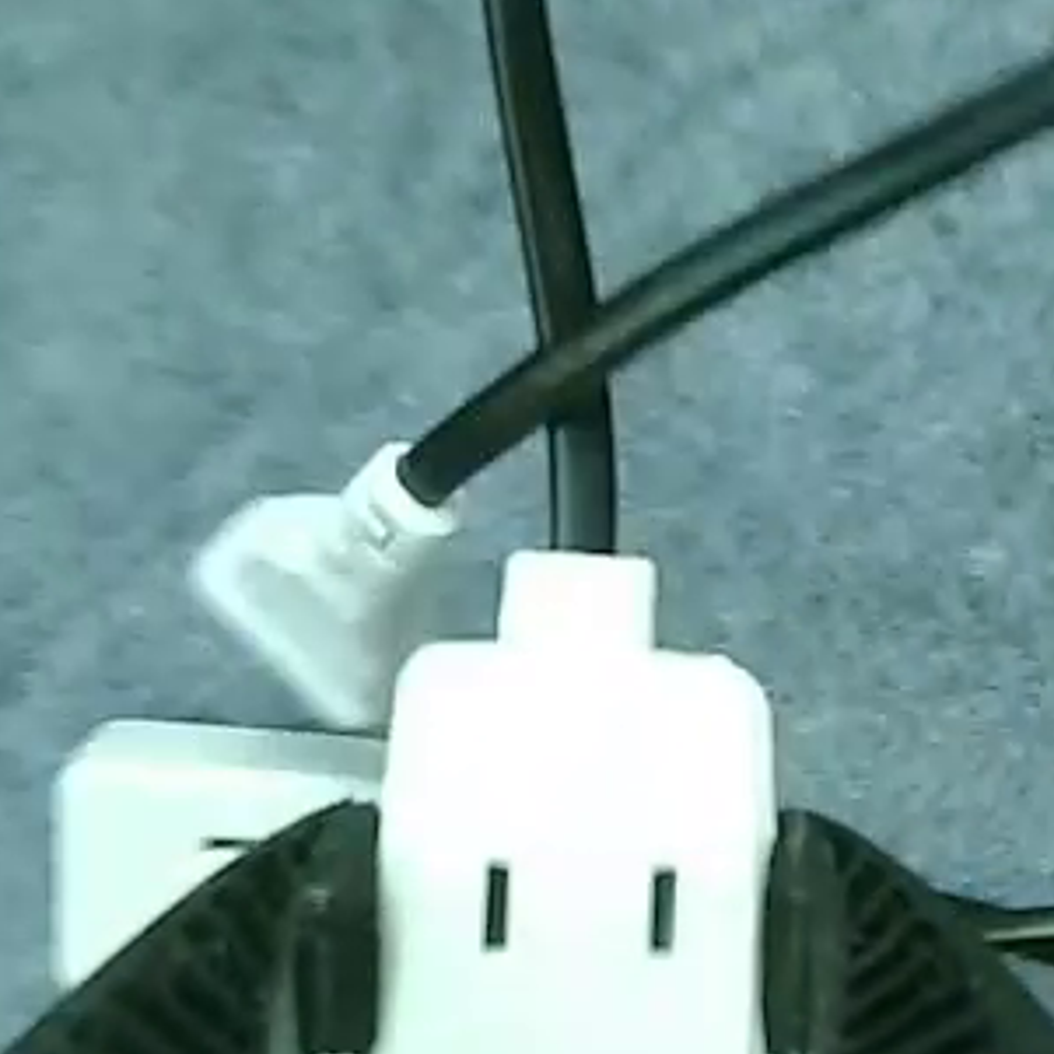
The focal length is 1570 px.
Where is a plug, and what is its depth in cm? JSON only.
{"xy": [579, 786], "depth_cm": 12.1}
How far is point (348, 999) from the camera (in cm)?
11.3
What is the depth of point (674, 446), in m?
0.192
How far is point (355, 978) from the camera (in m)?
0.114
